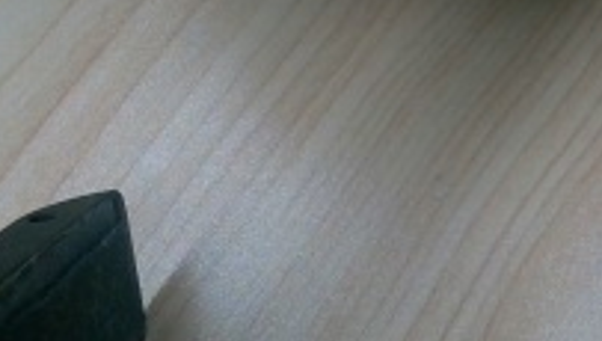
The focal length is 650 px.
Query: Is the spot at [342, 283] less than 2 inches out from the lens? Answer yes or no.
Result: no
Query: depth of the spot at [398, 78]
(in inches)
Result: 4.4
Query: What is the true 3D distance from the spot at [274, 179] to the spot at [330, 16] in inches?
Result: 1.3
Query: Does the spot at [274, 179] lie beyond 7 inches of the camera? Answer yes or no.
Result: no
